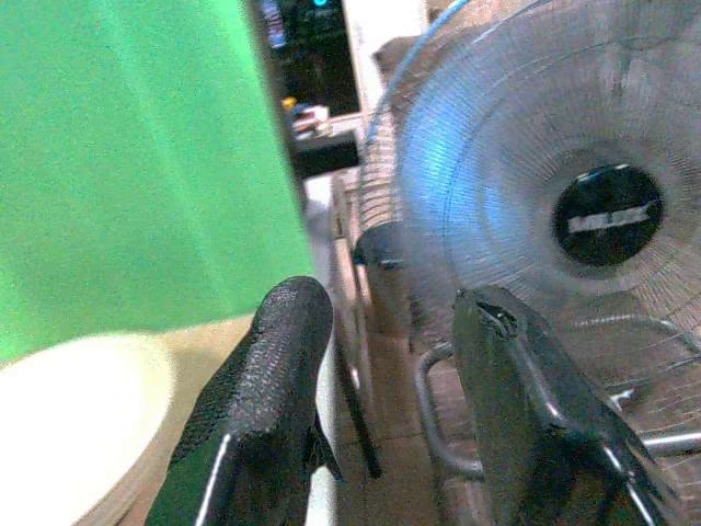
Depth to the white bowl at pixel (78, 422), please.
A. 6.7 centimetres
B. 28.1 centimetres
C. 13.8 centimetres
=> B
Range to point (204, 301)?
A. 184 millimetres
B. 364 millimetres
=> B
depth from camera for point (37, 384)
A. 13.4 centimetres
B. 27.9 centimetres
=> B
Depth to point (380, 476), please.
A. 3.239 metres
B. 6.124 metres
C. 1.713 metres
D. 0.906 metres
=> D
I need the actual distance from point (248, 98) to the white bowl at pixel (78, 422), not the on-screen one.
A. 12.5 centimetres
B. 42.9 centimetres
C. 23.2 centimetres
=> C
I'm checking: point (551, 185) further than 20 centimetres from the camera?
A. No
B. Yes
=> B
